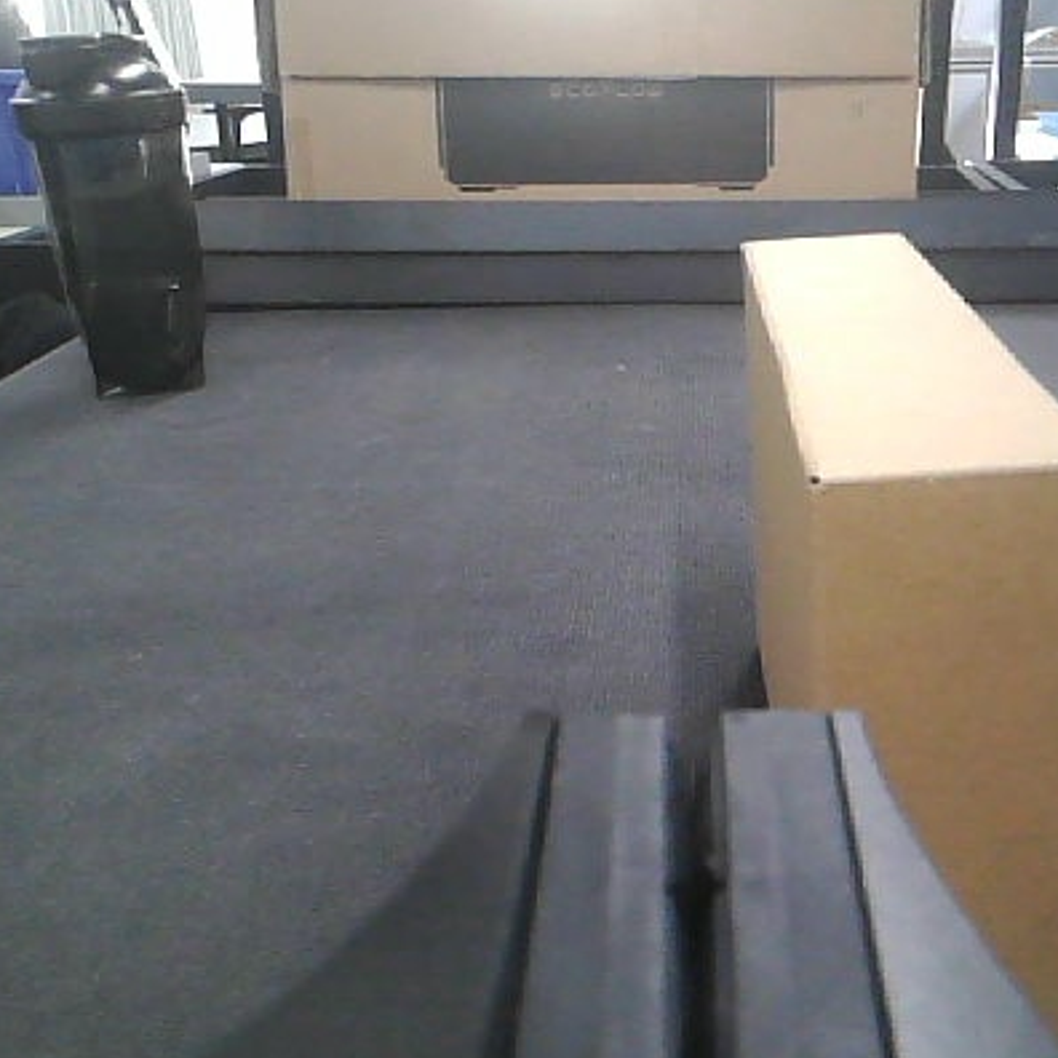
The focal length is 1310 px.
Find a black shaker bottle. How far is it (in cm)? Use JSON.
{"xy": [100, 113], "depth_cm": 71.5}
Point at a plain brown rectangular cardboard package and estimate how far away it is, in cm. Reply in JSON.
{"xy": [939, 506], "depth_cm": 22.8}
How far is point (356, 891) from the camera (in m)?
0.351
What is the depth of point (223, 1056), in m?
0.072
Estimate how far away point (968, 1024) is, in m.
0.076
